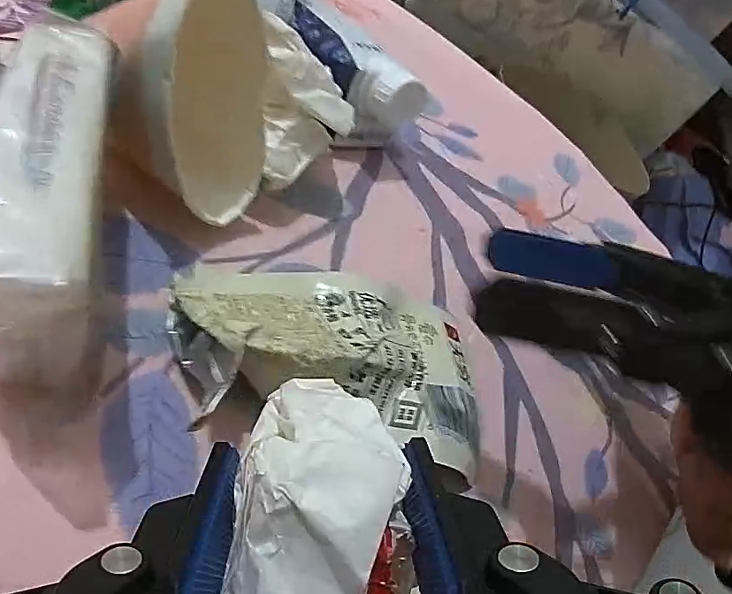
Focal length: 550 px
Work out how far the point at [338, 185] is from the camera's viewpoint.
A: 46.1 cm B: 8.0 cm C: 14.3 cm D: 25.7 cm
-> D
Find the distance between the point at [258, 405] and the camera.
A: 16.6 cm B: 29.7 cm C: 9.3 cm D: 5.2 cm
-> A
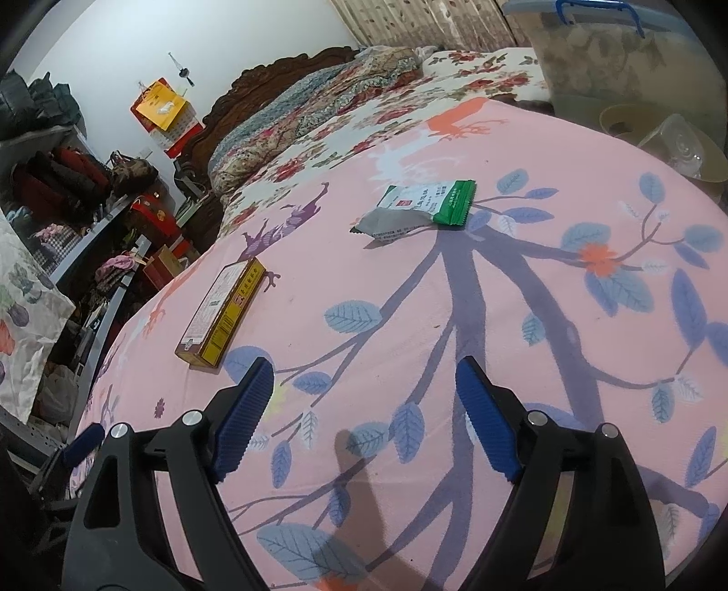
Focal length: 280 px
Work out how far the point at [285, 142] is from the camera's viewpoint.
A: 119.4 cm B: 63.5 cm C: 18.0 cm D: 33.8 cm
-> A
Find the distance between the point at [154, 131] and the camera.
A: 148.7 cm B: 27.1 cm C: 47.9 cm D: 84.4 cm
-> A
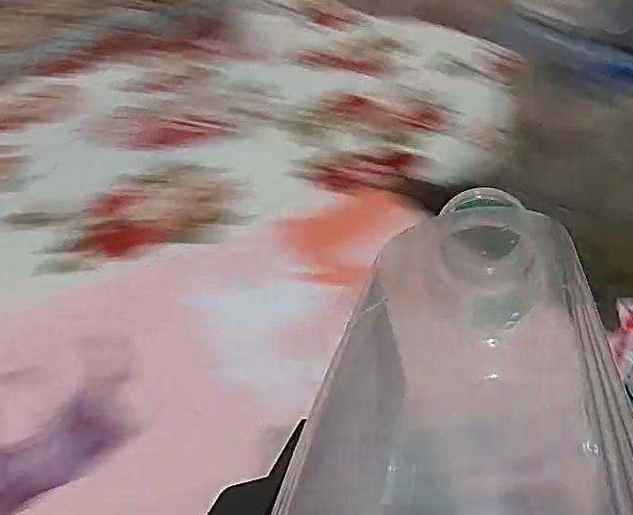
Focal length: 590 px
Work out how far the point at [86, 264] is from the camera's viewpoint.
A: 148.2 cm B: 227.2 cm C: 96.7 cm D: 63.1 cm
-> D
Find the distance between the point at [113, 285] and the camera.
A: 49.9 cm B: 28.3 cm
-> A
